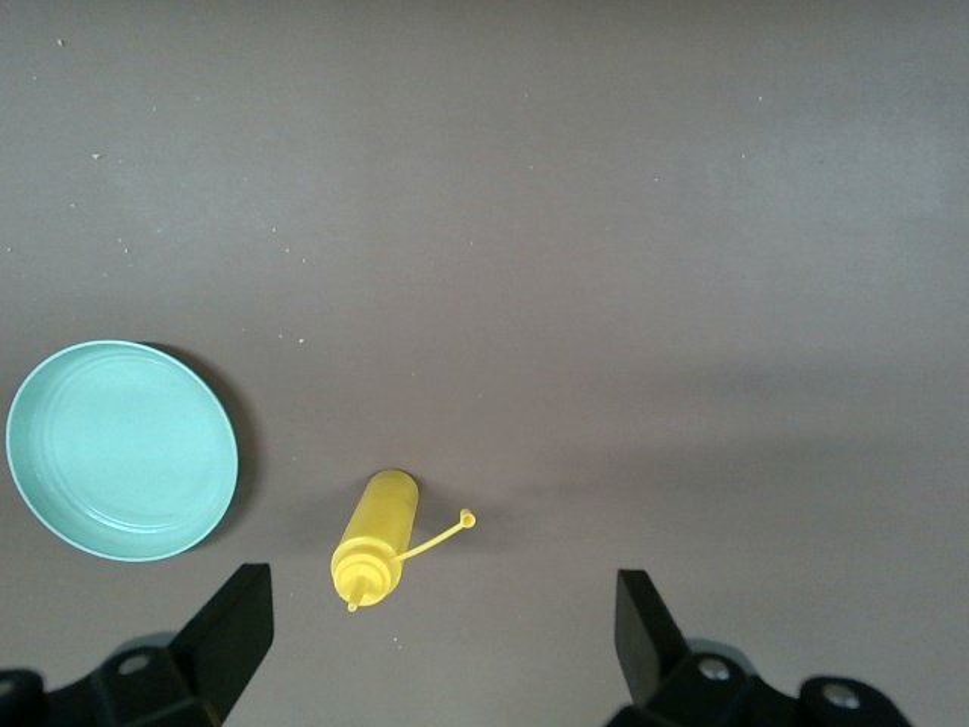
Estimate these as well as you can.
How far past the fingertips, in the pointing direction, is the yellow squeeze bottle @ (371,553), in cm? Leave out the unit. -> 20.9
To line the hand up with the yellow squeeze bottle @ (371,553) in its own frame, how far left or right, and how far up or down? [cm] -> 6.3 left, 8.7 down
